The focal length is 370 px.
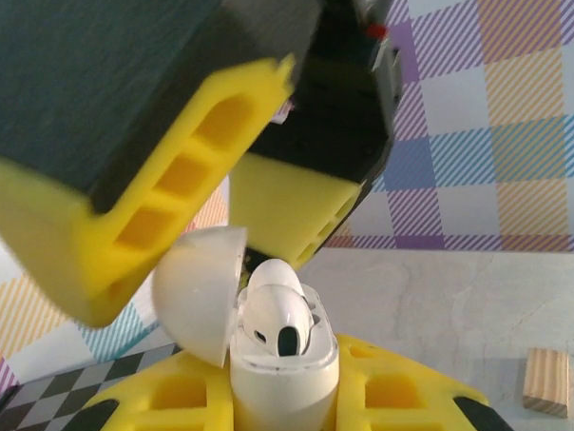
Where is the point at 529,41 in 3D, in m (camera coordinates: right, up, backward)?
(0.317, 0.227, -0.489)

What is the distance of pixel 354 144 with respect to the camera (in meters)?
0.143

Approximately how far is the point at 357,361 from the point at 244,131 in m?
0.048

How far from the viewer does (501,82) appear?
1.714 ft

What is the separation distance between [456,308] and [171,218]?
45.3 centimetres

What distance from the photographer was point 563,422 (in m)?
0.287

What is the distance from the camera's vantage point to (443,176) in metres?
0.615

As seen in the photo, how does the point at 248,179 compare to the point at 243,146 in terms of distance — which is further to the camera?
the point at 248,179

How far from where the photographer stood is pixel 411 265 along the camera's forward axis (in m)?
0.562

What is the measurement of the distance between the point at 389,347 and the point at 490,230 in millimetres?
317

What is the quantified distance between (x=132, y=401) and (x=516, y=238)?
65.7 centimetres

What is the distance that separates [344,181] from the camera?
0.465 feet

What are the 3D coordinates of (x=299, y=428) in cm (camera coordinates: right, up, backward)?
(0.2, -3.5, -6.1)

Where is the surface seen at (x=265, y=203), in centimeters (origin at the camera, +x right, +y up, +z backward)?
(-0.9, 0.5, -15.0)

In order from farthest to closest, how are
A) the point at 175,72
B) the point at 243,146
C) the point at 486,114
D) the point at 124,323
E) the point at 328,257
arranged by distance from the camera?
the point at 328,257, the point at 124,323, the point at 486,114, the point at 243,146, the point at 175,72

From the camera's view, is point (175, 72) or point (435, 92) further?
point (435, 92)

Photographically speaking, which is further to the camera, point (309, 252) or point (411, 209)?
point (411, 209)

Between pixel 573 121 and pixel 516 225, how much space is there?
16.6 cm

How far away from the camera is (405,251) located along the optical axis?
1.996ft

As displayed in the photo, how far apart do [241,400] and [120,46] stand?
0.055m

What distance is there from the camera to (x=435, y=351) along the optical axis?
1.275ft

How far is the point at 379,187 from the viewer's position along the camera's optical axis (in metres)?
0.685

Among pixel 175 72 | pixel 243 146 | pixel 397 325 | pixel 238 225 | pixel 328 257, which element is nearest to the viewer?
pixel 175 72
